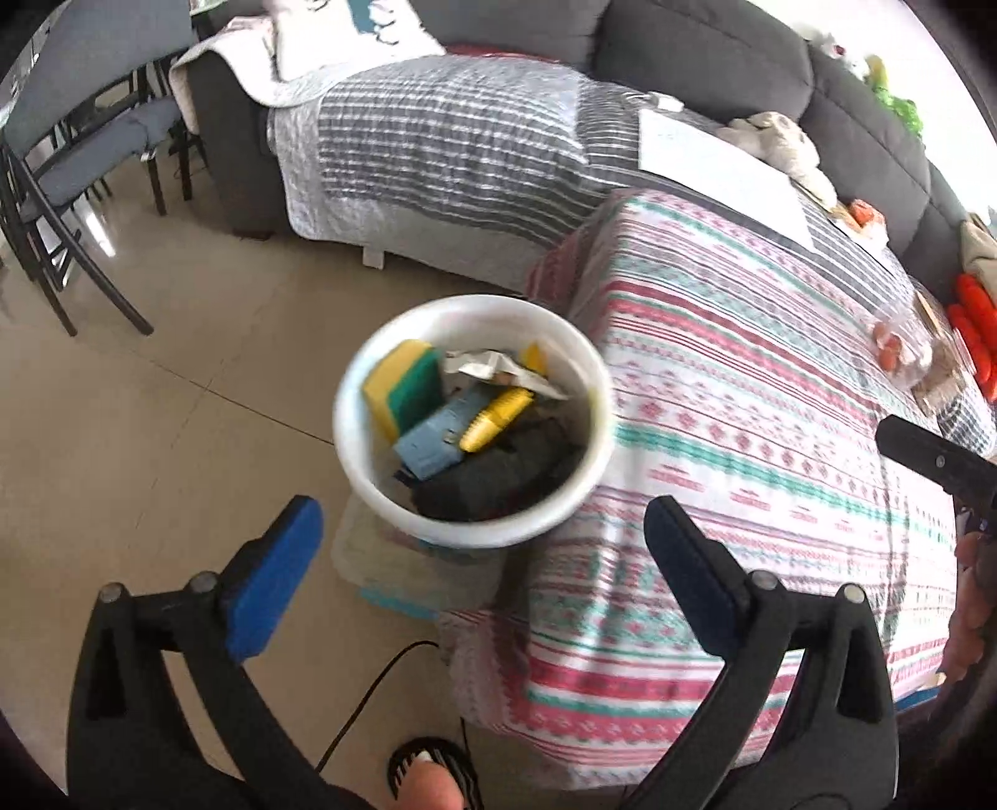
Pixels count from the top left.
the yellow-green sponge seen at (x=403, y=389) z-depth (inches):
10.6
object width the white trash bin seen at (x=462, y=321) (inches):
7.1
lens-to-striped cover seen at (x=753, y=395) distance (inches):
10.6
